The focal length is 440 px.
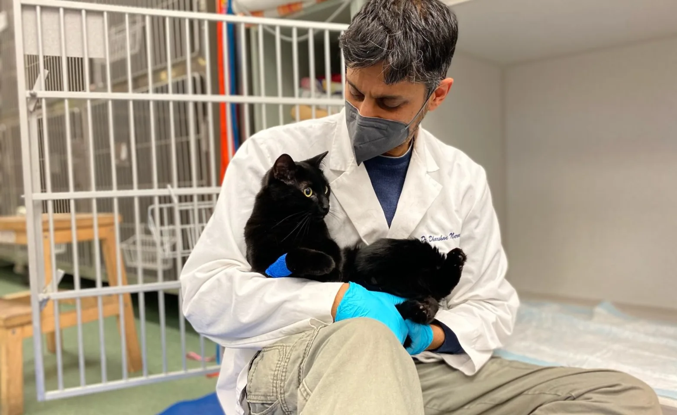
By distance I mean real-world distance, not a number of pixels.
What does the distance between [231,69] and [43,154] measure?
66cm

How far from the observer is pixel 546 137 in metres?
1.86

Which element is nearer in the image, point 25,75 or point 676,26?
point 25,75

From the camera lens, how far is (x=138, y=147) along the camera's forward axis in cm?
206

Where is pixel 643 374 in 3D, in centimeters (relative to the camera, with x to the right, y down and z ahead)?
(78, 43, 111)

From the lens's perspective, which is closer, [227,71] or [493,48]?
[227,71]

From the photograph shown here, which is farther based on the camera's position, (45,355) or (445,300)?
(45,355)

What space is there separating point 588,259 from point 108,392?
191 cm

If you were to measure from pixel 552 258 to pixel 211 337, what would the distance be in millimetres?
1573

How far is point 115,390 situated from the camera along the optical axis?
5.08 feet

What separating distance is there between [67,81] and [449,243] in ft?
3.59

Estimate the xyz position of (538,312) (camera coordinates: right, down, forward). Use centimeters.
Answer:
(77, 41, 168)

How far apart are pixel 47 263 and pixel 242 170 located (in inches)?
37.8

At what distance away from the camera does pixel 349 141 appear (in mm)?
1002

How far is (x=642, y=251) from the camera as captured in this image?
166cm

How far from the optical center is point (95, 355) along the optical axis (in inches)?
72.7

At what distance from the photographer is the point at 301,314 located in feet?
2.51

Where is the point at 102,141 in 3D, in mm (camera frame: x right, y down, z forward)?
(-1205, -340, 2225)

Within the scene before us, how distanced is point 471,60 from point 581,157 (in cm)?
60

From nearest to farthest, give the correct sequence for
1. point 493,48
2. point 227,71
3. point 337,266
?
point 337,266 → point 227,71 → point 493,48

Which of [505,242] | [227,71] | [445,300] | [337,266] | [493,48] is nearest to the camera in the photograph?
[337,266]

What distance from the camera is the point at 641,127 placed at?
1606mm

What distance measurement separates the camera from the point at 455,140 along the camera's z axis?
1.67m
